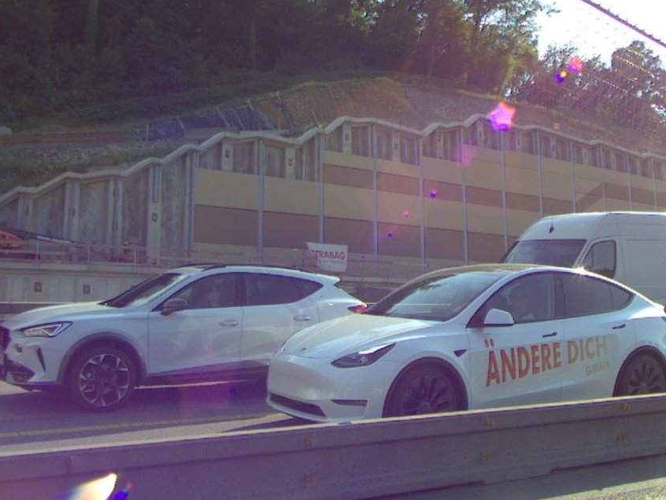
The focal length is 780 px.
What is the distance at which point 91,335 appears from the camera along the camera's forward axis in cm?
812

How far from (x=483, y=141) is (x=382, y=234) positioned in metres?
16.2

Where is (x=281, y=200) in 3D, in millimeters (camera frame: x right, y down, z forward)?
(-3571, -3328, 54939)

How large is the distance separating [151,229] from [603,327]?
4385cm

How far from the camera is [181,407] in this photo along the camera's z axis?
834 cm

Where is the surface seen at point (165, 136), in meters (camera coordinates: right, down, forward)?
(-11.33, -7.39, 53.13)

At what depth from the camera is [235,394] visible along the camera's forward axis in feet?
30.3

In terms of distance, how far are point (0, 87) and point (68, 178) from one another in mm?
27043

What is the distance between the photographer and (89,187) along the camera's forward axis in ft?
159

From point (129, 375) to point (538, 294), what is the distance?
14.3 feet

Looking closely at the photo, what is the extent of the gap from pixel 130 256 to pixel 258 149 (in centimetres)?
1318

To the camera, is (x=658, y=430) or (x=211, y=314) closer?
(x=658, y=430)

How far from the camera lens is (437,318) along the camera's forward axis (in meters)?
7.17

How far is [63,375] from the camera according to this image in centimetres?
794

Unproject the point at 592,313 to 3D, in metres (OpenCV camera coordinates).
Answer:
(2.67, 0.62, 7.97)

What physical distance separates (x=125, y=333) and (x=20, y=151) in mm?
49230

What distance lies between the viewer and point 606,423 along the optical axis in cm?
642

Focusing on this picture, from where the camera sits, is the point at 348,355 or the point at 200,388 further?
the point at 200,388

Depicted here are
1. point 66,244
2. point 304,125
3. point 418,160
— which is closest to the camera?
point 66,244

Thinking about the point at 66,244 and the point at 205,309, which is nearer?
the point at 205,309

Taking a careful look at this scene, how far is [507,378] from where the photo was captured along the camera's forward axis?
285 inches

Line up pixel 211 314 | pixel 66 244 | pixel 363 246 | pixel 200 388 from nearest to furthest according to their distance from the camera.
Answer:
pixel 211 314 → pixel 200 388 → pixel 66 244 → pixel 363 246

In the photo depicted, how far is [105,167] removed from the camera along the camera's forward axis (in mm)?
47978
